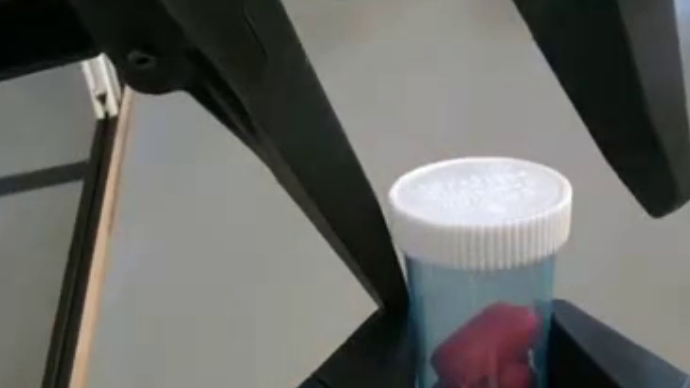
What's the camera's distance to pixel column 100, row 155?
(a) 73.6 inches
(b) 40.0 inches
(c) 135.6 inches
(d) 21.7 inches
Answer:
(d)
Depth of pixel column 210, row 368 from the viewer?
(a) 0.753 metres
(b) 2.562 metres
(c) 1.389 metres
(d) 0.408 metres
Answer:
(d)
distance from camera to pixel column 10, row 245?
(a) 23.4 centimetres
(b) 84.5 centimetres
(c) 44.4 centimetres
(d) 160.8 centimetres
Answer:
(d)
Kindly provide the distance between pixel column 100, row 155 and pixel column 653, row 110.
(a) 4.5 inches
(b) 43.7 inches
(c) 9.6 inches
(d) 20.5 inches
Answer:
(d)
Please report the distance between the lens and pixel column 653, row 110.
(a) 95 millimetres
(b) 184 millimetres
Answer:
(a)
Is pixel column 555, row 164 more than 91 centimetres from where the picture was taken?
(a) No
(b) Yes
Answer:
(a)
